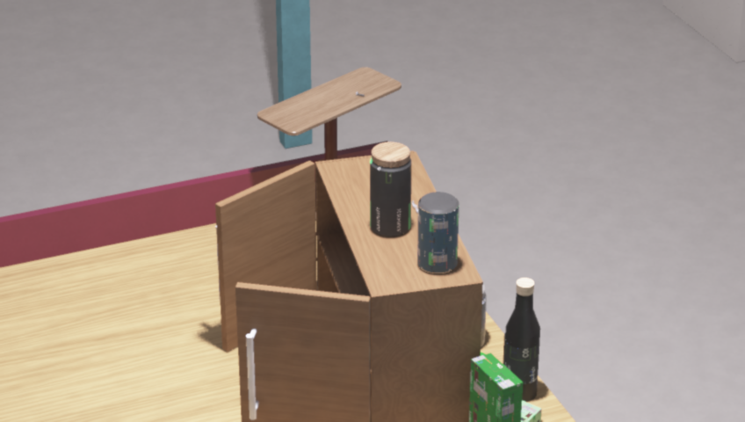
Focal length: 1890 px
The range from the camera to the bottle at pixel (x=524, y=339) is 3.23 m.
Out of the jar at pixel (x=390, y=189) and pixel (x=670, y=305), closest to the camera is the jar at pixel (x=390, y=189).
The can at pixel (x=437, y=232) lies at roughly 3.03 m from the camera.
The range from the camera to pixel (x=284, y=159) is 5.52 m.
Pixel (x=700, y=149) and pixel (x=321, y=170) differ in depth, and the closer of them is pixel (x=321, y=170).
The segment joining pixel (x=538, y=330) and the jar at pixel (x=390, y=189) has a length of 0.37 m.
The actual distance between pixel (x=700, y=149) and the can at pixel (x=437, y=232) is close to 2.69 m.
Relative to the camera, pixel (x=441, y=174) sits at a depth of 5.45 m.
